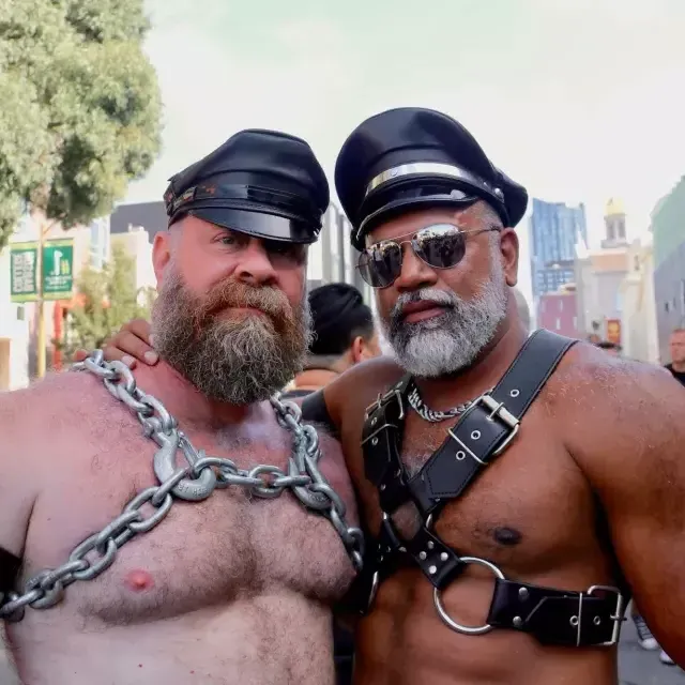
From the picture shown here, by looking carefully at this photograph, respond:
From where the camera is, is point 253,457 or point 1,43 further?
point 1,43

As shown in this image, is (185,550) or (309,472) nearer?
(185,550)

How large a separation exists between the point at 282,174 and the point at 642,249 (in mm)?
40809

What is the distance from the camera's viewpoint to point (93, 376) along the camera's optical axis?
203 cm

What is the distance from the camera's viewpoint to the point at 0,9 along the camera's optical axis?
27.7ft

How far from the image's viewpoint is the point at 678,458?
185 cm

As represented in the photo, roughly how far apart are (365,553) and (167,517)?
0.67 m

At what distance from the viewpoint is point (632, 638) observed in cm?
574

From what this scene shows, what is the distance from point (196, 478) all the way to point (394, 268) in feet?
2.86

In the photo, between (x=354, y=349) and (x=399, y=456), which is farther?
(x=354, y=349)

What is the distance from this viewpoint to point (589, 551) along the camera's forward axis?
6.41 feet

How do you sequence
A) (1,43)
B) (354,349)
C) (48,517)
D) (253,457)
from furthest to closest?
(1,43) > (354,349) > (253,457) > (48,517)

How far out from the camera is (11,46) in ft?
28.8

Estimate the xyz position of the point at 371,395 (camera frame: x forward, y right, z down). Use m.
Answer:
(2.53, 0.10, 0.19)

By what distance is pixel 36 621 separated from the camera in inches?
65.7

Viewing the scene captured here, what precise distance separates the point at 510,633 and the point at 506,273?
1104 mm

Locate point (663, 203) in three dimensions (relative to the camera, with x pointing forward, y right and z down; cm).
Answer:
(2692, 1206, -521)

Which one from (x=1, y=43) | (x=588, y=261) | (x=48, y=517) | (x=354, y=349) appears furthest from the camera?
(x=588, y=261)

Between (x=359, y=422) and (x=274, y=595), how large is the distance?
2.37 feet

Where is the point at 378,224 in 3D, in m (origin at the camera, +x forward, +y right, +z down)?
(2.28, 0.11, -0.38)

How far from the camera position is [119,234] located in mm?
29688

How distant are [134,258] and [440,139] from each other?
2136cm

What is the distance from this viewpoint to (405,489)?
6.81ft
